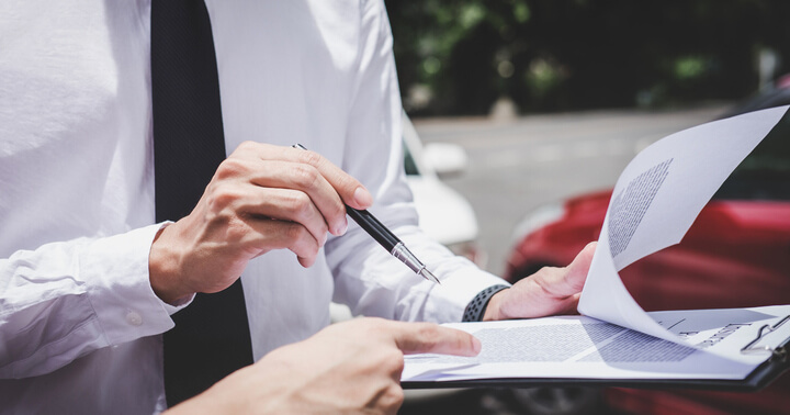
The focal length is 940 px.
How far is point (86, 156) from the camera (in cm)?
75.2
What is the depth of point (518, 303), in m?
0.826
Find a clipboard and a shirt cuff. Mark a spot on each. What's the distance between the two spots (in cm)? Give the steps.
Clipboard: at (708, 384), depth ≈ 63.2 cm
Shirt cuff: at (125, 287), depth ≈ 71.5 cm
Difference across the image ≈ 41.8 cm
Depth difference = 71.5 − 63.2 = 8.3 cm
Straight-line distance = √(difference across the image² + depth difference²) = √(41.8² + 8.3²) = 42.6 cm
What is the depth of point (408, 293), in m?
0.889
